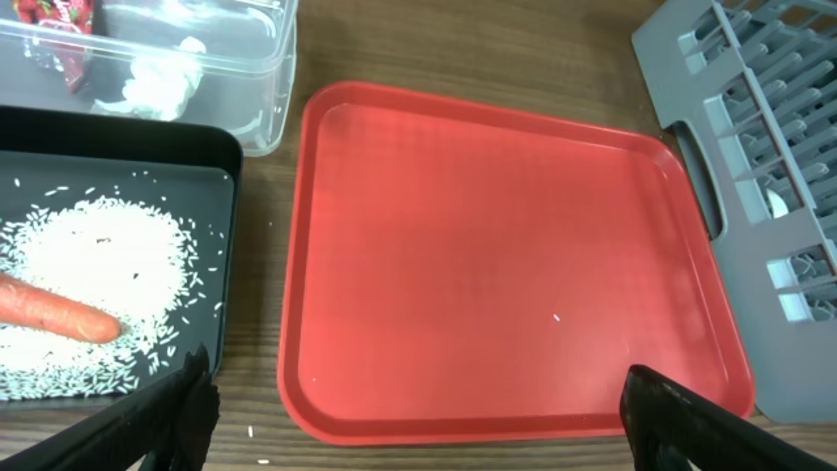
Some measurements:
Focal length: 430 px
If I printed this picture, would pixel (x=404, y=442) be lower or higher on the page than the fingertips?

In the picture, pixel (x=404, y=442) appears lower than the fingertips.

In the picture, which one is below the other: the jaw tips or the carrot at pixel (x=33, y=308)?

In the picture, the jaw tips are below the carrot at pixel (x=33, y=308).

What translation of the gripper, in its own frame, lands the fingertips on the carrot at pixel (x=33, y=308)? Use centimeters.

The TCP reaches the carrot at pixel (x=33, y=308) after a tool-frame translation of 22.5 cm to the left, 7.3 cm down and 13.1 cm forward.

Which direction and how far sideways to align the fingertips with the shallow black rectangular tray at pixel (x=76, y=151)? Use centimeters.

24.6 cm to the left, roughly.

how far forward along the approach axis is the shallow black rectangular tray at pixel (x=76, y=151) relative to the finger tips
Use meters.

The shallow black rectangular tray at pixel (x=76, y=151) is 0.226 m ahead.

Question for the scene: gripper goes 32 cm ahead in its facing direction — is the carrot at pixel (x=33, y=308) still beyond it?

No.

